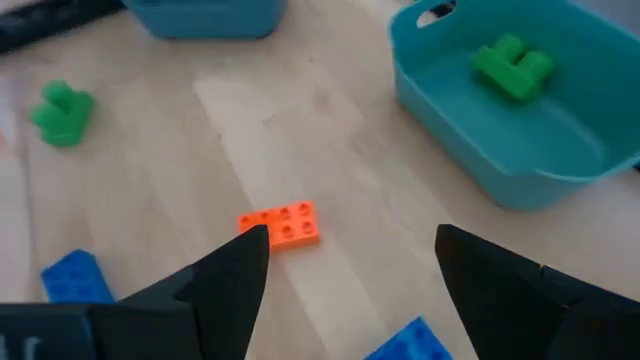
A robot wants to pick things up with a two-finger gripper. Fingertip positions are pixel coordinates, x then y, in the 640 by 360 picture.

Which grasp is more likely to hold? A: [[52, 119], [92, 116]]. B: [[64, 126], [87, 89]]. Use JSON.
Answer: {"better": "A", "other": "finger_hits_object"}

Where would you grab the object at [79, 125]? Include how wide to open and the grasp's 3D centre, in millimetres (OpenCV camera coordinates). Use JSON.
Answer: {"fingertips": [[54, 150], [85, 88]], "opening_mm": 87, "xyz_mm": [-274, -69, 349]}

